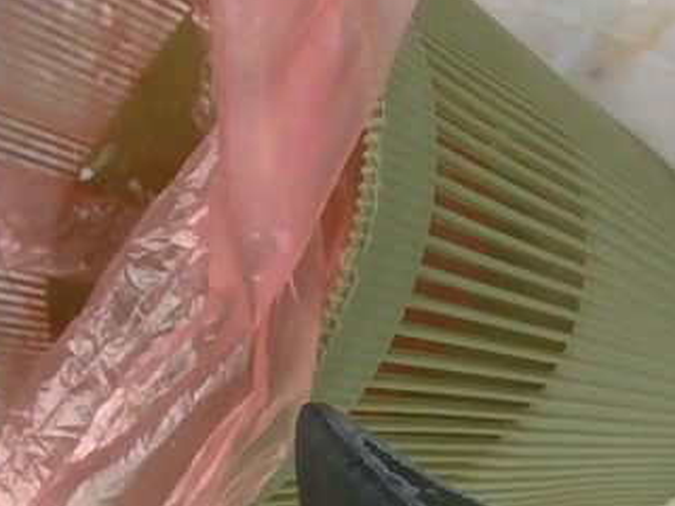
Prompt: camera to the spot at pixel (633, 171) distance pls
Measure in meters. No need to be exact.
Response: 0.30

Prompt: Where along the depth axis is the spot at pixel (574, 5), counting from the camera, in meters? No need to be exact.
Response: 0.51

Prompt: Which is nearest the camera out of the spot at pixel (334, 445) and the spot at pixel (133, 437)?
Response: spot at pixel (334, 445)

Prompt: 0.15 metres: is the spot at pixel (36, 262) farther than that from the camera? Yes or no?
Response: yes

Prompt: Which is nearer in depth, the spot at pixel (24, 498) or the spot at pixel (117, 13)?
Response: spot at pixel (24, 498)

